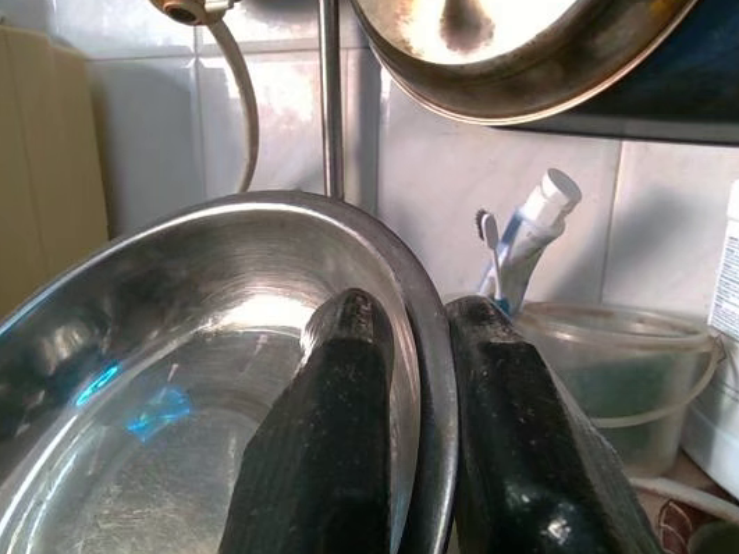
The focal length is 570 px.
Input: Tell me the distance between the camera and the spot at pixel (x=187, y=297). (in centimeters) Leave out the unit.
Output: 17.8
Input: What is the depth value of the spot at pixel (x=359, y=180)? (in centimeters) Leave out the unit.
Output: 49.9
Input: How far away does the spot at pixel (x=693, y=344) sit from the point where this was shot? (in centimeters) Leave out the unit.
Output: 33.3
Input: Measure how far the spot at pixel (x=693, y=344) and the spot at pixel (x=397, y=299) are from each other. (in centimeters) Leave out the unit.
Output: 30.0
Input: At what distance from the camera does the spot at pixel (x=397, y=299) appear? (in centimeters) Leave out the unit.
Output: 10.3
